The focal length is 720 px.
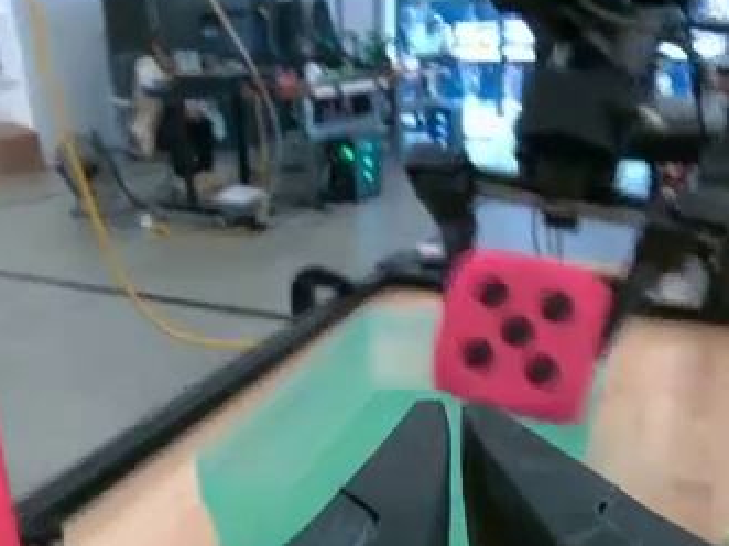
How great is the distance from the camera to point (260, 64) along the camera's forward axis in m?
4.35

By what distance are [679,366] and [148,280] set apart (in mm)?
3121

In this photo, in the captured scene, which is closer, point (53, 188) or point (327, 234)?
point (327, 234)

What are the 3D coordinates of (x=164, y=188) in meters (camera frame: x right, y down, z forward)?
(-1.301, -0.549, 4.712)

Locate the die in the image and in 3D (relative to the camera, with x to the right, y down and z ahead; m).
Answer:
(525,333), at (0.082, 0.031, 0.358)

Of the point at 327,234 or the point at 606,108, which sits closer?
the point at 606,108

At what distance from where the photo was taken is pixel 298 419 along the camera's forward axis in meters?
0.43

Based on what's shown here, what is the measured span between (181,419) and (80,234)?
13.417 ft

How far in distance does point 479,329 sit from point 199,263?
3.42 m

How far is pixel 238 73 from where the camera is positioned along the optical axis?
4.18m

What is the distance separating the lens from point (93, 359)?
2.57 meters

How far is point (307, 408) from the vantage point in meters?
0.45

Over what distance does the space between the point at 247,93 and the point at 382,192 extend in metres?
1.14

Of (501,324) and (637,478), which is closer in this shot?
(501,324)

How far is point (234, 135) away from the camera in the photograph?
4.38 meters

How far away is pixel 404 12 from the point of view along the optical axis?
4910 millimetres

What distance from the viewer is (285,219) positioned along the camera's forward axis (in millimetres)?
4434

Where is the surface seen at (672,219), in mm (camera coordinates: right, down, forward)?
(155, -27, 354)
